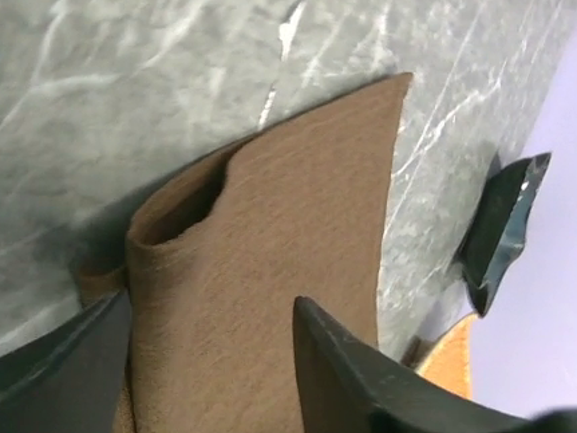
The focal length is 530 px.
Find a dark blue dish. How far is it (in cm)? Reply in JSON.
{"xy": [500, 232], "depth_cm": 56.3}
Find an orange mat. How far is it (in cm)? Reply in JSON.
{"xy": [446, 354], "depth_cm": 58.9}
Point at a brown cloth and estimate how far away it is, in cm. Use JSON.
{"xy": [279, 239], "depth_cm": 27.2}
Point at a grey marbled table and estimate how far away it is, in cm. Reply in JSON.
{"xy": [4, 78], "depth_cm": 14.0}
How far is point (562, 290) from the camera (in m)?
0.698
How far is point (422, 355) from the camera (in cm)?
60.9
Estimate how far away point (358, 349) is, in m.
0.100
